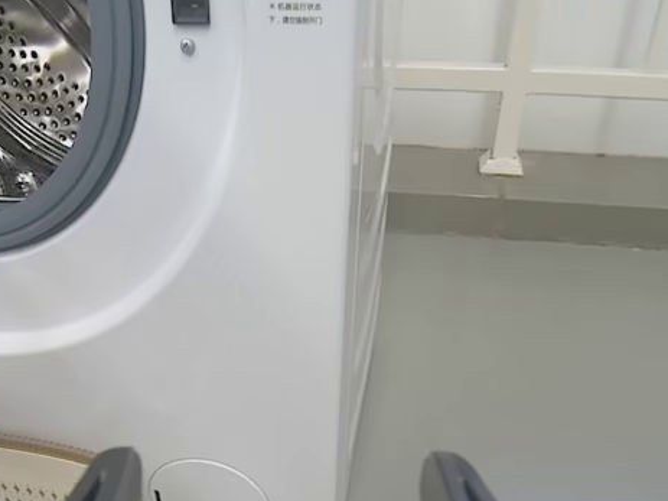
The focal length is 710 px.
What's the camera's distance to point (644, 351) in centimetres? Roughly is fine. Just the number.
92
camera to point (254, 302) distance pls
(in centimetres) Roughly is fine. Just the number.
45
Check whether point (484, 201) lies at a greater depth than point (456, 416). Yes or no?
Yes.
